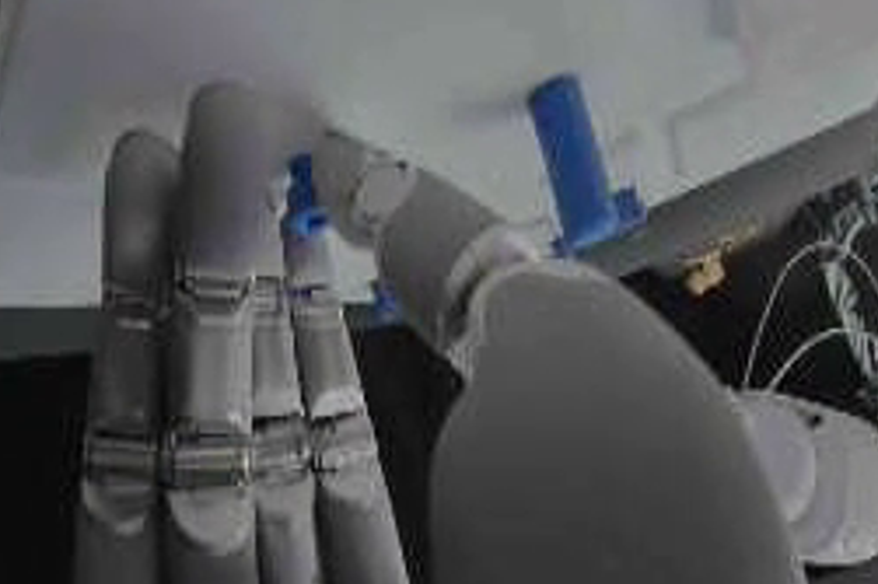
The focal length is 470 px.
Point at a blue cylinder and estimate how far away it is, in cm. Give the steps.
Pixel: (561, 117)
Edges: (546, 84), (595, 241)
Size in pixels = sqrt((595 - 546)^2 + (241 - 84)^2) = 164 px
Real size: about 4.0 cm
Distance = focal length * real size / size in pixels = 470 * 4.0 / 164 = 11.5 cm
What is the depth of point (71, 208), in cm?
10.8
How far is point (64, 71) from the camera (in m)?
0.068
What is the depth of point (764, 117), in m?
0.201
